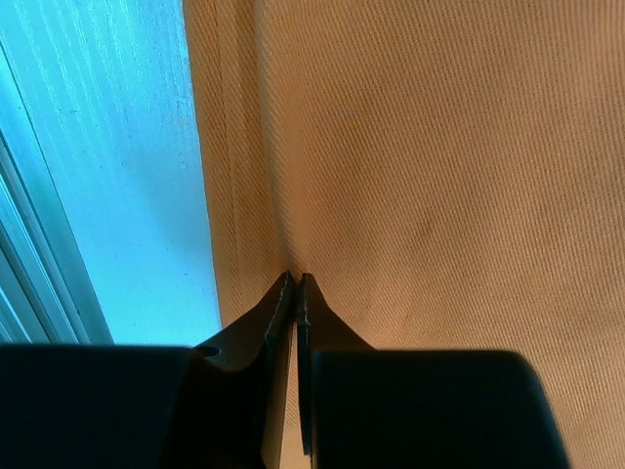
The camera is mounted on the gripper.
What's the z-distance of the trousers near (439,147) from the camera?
approx. 125 millimeters
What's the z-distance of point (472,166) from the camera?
approx. 127 millimeters
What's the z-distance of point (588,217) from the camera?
approx. 131 millimeters
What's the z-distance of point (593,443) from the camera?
approx. 174 millimeters
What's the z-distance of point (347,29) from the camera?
approx. 111 millimeters
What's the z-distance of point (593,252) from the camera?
approx. 137 millimeters
